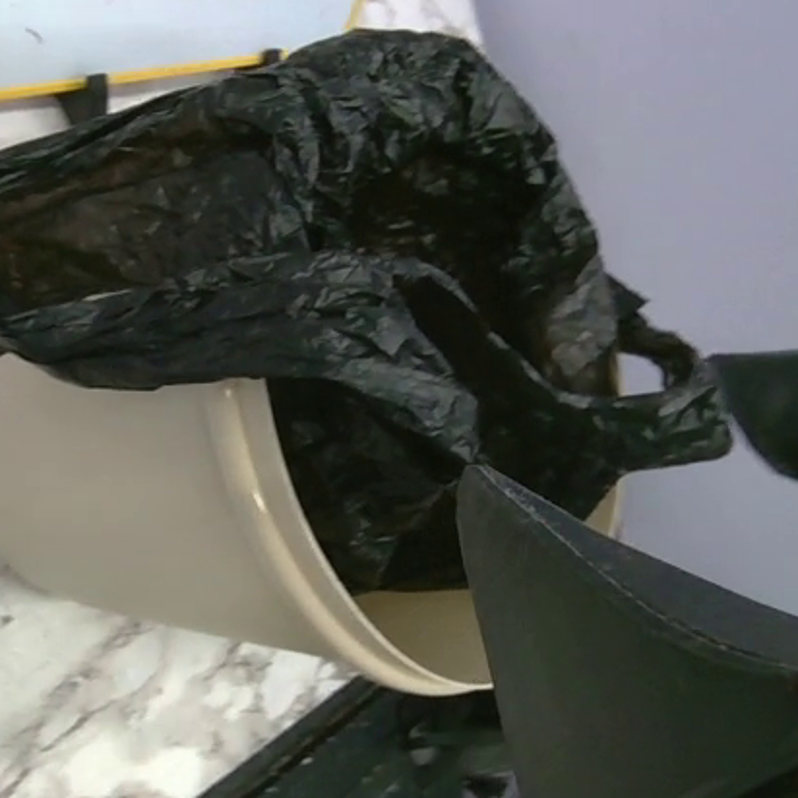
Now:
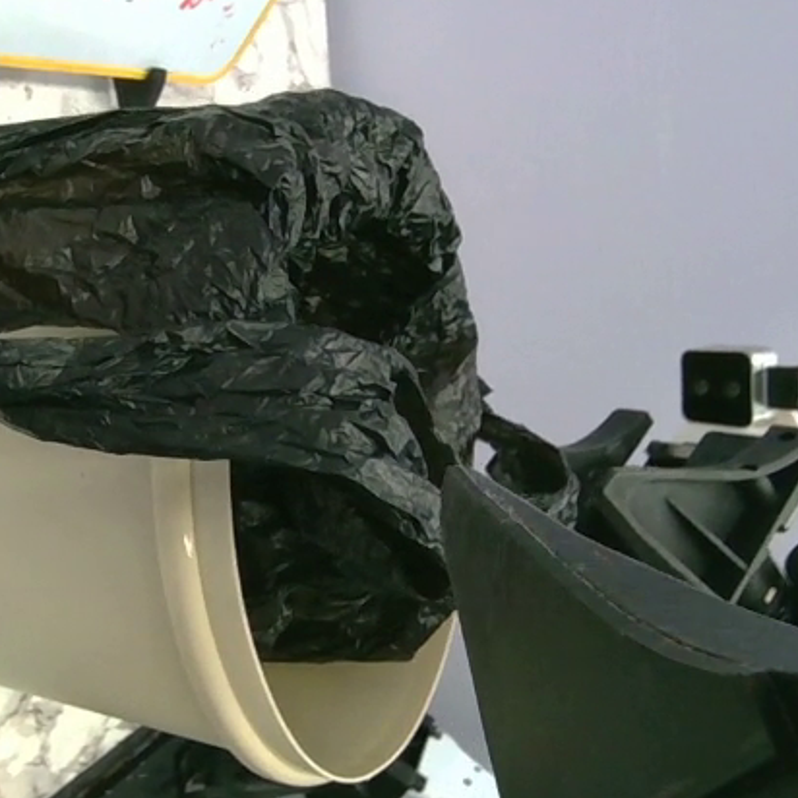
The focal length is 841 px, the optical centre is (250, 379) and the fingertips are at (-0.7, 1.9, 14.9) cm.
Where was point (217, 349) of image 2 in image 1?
[223, 286]
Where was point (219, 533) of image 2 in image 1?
[268, 452]
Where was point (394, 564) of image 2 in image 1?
[412, 459]
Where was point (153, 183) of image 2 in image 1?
[184, 153]
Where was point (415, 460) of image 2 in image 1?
[426, 358]
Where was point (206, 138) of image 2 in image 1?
[216, 102]
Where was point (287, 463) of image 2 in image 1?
[277, 374]
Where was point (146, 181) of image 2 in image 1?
[177, 153]
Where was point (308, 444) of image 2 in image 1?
[292, 354]
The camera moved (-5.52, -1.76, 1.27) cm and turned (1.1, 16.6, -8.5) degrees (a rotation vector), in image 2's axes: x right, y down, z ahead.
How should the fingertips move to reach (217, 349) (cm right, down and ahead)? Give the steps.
Match in image 1: (223, 286)
Lens distortion: small
Without the rotation = (223, 286) rotated by (-1.1, -16.6, 8.5) degrees = (-15, 276)
Disparity in x = -15 − 217 = -232 px
Pixels from centre = -15 − 250 = -265 px
Depth = (focal length × move right − pixels from centre × move ahead) ÷ disparity = (841 × (-5.52) − (-265) × 1.27) ÷ (-232) = (-4642.32 − (-336.55)) ÷ (-232) = -4305.77 ÷ (-232) = 18.6 cm
Right of the camera = (x − centre x) × depth ÷ focal length = (217 − 250) × 18.6 ÷ 841 = -0.7 cm
Down from the camera = (y − centre y) × depth ÷ focal length = (349 − 379) × 18.6 ÷ 841 = -0.7 cm
From the fingertips = (right, down, depth) − fingertips = (-0.7, -0.7, 18.6) − (-0.7, 1.9, 14.9) = (0.0, -2.6, 3.7) cm
Is that point where the fingertips would close? no
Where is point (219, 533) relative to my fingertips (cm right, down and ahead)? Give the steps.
Match in image 1: (268, 452)
Lens distortion: small
Without the rotation = (268, 452) rotated by (-1.1, -16.6, 8.5) degrees = (7, 455)
Disparity in x = 7 − 219 = -212 px
Pixels from centre = 7 − 250 = -243 px
Depth = (focal length × move right − pixels from centre × move ahead) ÷ disparity = (841 × (-5.52) − (-243) × 1.27) ÷ (-212) = (-4642.32 − (-308.61)) ÷ (-212) = -4333.71 ÷ (-212) = 20.4 cm
Right of the camera = (x − centre x) × depth ÷ focal length = (219 − 250) × 20.4 ÷ 841 = -0.8 cm
Down from the camera = (y − centre y) × depth ÷ focal length = (533 − 379) × 20.4 ÷ 841 = 3.7 cm
From the fingertips = (right, down, depth) − fingertips = (-0.8, 3.7, 20.4) − (-0.7, 1.9, 14.9) = (-0.1, 1.8, 5.5) cm
Is that point where the fingertips would close? no
